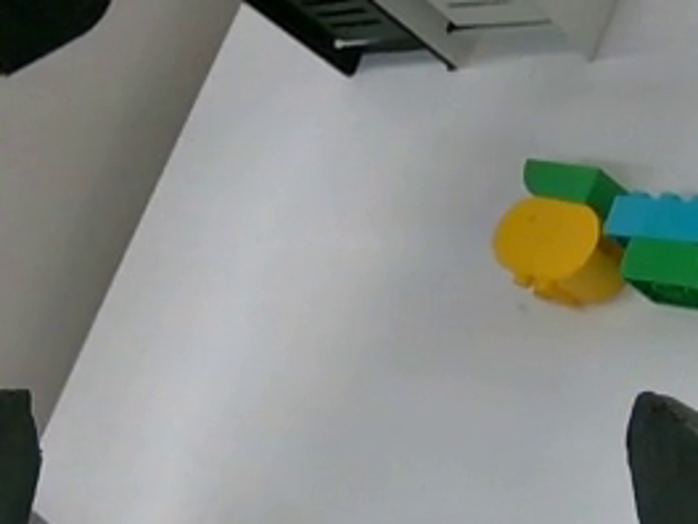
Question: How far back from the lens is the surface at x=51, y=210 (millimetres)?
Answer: 879 mm

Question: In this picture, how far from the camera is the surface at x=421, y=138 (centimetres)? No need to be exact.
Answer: 64 cm

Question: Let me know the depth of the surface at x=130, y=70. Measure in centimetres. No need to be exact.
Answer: 91 cm

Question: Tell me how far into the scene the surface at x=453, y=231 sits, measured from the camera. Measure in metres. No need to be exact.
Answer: 0.58 m

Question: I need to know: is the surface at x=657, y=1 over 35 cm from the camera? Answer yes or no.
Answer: yes

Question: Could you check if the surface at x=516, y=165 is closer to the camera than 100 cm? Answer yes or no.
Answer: yes

